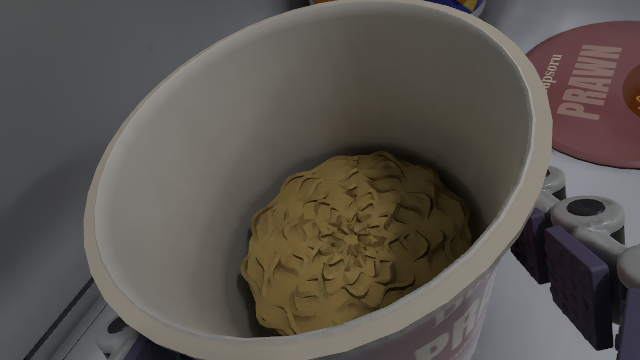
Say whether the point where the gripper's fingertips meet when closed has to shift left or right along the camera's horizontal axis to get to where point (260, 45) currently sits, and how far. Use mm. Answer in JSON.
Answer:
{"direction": "left", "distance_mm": 29}

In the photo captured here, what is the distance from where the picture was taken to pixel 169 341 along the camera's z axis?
7.0cm

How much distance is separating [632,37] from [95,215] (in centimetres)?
29.4

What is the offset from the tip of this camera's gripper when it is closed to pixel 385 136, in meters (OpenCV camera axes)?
(0.018, -0.037, 0.016)

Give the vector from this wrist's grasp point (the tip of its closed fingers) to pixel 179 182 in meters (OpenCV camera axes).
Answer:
(-0.056, -0.018, -0.014)

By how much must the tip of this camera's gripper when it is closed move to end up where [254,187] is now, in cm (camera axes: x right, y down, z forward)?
(-3.6, -1.6, 2.0)

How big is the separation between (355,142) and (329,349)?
118 millimetres

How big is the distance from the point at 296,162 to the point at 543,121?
0.11 m

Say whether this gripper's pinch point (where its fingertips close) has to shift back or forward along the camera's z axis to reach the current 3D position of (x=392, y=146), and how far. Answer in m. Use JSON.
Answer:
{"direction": "forward", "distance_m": 0.019}

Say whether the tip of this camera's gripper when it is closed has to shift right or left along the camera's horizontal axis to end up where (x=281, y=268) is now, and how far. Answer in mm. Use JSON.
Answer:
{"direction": "left", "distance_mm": 23}

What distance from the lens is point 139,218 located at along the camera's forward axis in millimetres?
112

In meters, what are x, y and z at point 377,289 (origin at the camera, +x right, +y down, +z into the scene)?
(0.019, 0.036, 0.131)

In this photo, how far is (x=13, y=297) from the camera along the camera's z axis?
8.14 inches

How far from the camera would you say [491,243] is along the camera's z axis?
0.216 ft

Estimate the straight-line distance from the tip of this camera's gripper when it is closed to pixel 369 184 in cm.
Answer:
2.2

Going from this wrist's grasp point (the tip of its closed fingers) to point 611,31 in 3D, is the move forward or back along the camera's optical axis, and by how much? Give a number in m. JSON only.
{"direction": "forward", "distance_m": 0.097}

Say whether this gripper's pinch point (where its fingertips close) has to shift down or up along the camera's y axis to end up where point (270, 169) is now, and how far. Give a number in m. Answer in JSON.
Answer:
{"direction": "up", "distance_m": 0.023}

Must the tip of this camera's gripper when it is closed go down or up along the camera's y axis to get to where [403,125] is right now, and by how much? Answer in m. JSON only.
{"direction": "up", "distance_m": 0.040}

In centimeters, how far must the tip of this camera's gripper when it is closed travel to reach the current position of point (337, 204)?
1.2

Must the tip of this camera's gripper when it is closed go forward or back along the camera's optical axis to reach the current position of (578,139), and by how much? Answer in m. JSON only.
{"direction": "forward", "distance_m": 0.061}
